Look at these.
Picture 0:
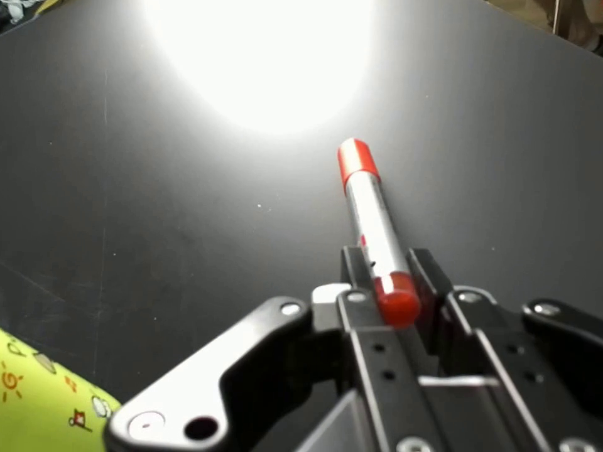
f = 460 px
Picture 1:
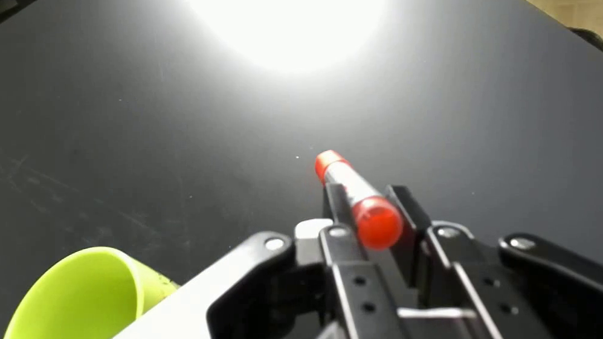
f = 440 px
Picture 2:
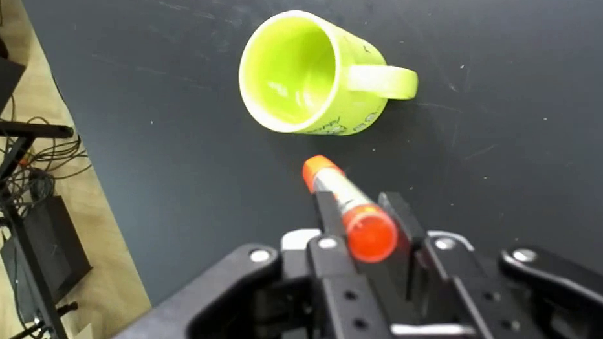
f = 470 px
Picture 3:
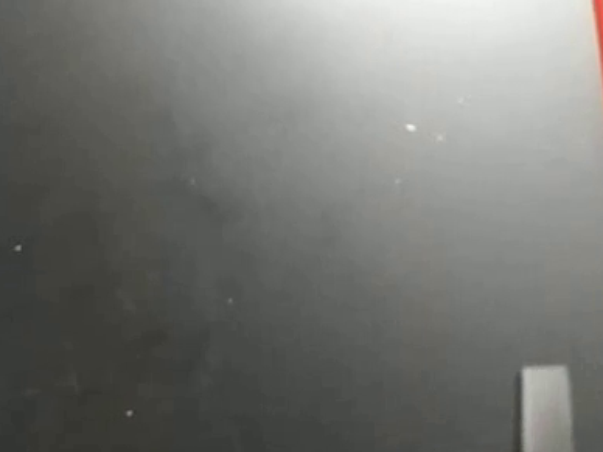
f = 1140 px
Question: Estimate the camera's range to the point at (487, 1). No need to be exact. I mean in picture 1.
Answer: approx. 362 mm

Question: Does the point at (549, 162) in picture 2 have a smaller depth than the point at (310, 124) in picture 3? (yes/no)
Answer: no

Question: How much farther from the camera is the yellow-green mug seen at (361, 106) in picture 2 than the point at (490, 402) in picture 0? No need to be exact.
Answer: 270 mm

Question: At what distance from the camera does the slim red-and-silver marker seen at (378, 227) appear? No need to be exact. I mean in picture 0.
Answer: approx. 182 mm

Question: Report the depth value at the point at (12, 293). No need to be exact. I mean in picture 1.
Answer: approx. 383 mm

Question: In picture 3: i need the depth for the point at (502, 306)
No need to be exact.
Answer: approx. 212 mm

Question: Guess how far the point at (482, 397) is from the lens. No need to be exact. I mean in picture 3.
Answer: approx. 201 mm

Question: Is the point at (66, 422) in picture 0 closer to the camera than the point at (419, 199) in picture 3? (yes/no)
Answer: yes

